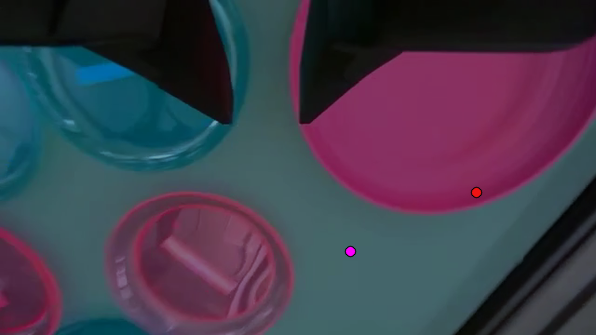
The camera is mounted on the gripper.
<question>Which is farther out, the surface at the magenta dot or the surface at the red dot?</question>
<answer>the surface at the magenta dot</answer>
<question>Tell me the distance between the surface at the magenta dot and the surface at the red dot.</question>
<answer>about 0.103 m</answer>
